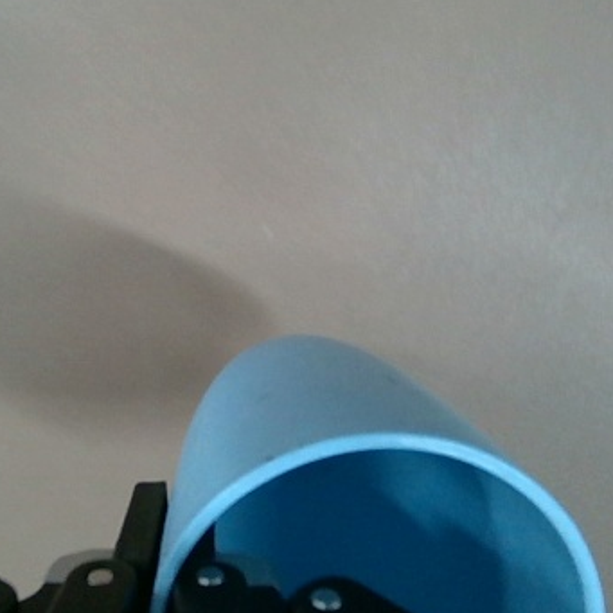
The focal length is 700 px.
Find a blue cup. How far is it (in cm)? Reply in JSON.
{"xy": [471, 525], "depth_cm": 16.6}
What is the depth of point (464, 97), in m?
0.245
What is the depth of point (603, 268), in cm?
26.0
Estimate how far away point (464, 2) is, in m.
0.238
